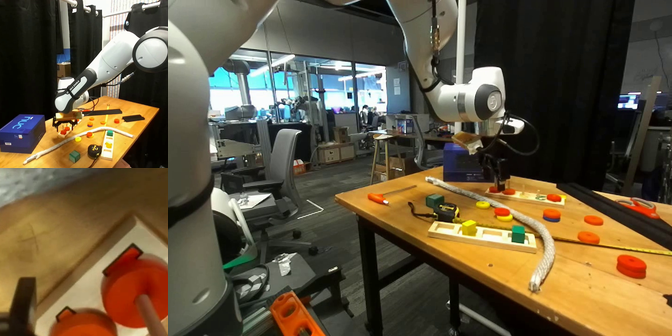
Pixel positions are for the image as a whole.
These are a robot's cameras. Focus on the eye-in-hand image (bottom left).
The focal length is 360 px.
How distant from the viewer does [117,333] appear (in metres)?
0.20

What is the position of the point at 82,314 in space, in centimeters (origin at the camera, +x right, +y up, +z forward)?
(-0.1, -3.2, 19.0)

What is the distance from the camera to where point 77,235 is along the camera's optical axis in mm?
182

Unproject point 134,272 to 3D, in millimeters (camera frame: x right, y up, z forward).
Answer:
(23, -9, 171)

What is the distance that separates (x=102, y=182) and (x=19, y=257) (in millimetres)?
56

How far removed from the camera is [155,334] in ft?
0.49

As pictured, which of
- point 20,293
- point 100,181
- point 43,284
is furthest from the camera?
point 43,284

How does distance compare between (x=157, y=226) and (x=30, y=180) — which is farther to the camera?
(x=157, y=226)

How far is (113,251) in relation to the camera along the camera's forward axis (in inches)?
6.94

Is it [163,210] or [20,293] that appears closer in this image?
[20,293]

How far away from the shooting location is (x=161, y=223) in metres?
0.18

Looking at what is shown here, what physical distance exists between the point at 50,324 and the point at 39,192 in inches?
2.91

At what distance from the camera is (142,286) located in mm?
175

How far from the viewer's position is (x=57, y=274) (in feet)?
0.63

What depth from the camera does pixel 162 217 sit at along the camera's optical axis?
184 millimetres

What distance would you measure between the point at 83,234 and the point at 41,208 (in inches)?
0.99

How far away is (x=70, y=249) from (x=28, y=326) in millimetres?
66
